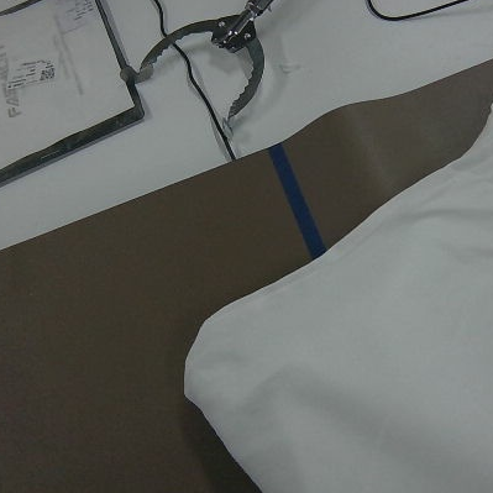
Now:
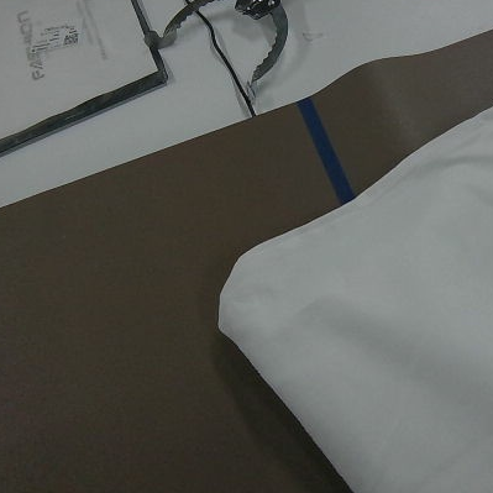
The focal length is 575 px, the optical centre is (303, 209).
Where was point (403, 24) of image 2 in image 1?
[381, 55]
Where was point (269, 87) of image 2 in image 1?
[247, 122]
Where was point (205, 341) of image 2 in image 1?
[173, 406]
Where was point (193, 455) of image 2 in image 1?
out of view
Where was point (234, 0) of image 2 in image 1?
[209, 33]
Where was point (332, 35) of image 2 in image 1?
[310, 67]
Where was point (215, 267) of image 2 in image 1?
[184, 326]
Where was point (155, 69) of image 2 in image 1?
[131, 105]
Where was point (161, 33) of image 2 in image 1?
[137, 69]
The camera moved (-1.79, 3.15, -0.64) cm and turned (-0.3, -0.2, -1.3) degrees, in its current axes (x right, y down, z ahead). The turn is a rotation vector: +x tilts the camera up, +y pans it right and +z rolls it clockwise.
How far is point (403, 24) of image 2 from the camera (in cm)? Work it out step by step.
In image 1: (381, 55)
Lens distortion: small
Without the rotation = (381, 55) rotated by (0.3, 0.2, 1.3) degrees = (387, 54)
Disparity in y = 54 - 24 = 30 px
Pixels from centre = 54 - 209 = -155 px
Depth = (focal length * move down - pixels from centre * move ahead) / disparity = (575 * 3.15 - (-155) * (-0.64)) / 30 = (1811.25 - 99.2) / 30 = 1712.05 / 30 = 57.1 cm
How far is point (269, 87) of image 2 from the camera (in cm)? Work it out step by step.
In image 1: (247, 122)
Lens distortion: small
Without the rotation = (247, 122) rotated by (0.3, 0.2, 1.3) degrees = (251, 118)
Disparity in y = 118 - 87 = 31 px
Pixels from centre = 118 - 209 = -91 px
Depth = (focal length * move down - pixels from centre * move ahead) / disparity = (575 * 3.15 - (-91) * (-0.64)) / 31 = (1811.25 - 58.24) / 31 = 1753.01 / 31 = 56.5 cm
